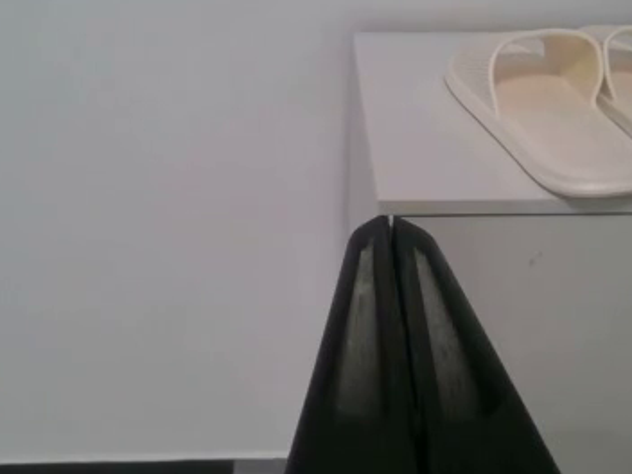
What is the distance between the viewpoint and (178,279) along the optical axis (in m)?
0.635

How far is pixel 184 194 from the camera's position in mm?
576

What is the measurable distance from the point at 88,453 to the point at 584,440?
0.669 metres

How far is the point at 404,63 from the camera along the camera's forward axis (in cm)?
42.7

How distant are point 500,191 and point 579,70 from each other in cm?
12.9

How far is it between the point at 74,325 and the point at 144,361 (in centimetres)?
9.2

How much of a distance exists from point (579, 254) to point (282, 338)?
0.441 m

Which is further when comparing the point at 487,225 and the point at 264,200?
the point at 264,200

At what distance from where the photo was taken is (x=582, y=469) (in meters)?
0.442

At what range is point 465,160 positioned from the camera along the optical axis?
308 millimetres

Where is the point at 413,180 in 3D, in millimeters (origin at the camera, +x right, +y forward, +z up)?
(48, 291, 28)

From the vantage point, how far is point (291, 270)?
0.631 m

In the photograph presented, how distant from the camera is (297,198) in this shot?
1.905 feet

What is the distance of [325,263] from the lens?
24.60 inches

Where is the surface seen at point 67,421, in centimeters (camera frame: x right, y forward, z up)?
(-33.1, 76.9, -24.3)

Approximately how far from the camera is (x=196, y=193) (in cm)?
57.5

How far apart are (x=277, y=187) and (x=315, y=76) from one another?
4.55 inches

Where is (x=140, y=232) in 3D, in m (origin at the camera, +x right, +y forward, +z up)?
(-0.180, 0.601, 0.004)

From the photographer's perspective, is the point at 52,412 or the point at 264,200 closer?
the point at 264,200

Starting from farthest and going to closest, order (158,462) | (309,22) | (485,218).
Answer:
(158,462) → (309,22) → (485,218)

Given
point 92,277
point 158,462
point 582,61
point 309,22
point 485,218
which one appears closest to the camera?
point 485,218

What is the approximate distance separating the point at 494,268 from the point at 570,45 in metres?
0.153

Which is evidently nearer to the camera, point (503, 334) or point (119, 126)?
point (503, 334)
